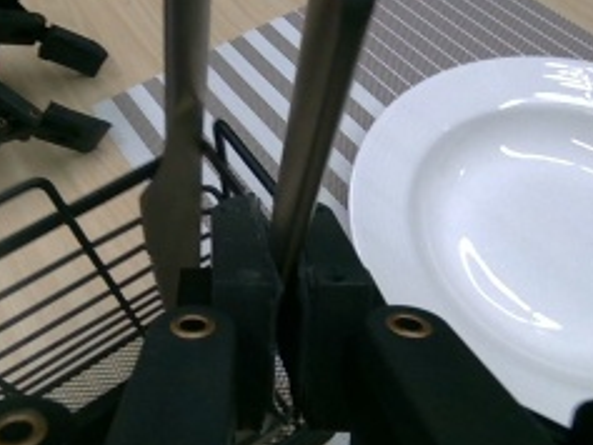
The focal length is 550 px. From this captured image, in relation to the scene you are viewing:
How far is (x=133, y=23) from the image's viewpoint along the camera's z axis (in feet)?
1.24

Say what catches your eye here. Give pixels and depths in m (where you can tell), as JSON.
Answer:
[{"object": "metal handle", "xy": [329, 66]}, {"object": "white plate", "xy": [551, 231], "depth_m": 0.292}]

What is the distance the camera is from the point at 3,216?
0.29 meters

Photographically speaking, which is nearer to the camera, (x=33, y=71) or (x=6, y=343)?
(x=6, y=343)

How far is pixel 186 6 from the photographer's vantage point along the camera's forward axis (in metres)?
0.12

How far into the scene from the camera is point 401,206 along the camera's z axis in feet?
0.90

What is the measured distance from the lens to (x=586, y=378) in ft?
0.81

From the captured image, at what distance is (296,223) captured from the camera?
0.08 metres

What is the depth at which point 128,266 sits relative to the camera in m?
0.28

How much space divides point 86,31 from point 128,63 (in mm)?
50

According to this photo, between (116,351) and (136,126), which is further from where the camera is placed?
(136,126)

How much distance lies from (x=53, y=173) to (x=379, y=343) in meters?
0.28

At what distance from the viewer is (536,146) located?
31.4cm

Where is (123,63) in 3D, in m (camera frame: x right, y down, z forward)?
(-0.118, -0.109, 0.356)

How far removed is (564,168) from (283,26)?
0.20 m

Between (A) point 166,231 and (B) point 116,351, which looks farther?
(B) point 116,351

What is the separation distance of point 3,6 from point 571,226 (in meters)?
0.34

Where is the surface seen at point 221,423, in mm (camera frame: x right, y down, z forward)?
(-8, 21, 56)
